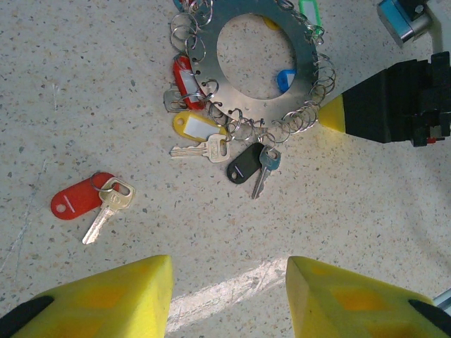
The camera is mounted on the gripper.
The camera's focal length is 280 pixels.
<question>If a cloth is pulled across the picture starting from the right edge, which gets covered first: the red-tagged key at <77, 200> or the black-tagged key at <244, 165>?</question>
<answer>The black-tagged key.</answer>
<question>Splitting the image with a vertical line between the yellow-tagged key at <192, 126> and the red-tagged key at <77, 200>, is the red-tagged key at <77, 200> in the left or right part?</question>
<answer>Left.</answer>
